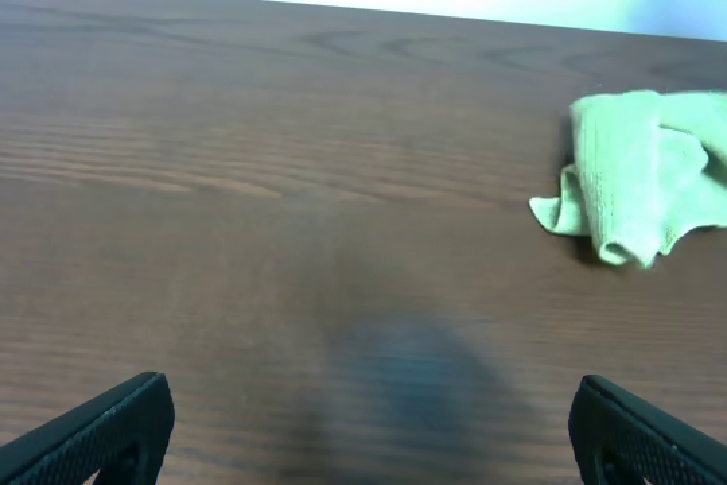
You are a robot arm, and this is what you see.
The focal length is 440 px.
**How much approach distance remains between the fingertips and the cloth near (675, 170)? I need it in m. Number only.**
0.219

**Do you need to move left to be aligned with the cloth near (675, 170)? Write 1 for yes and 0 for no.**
0

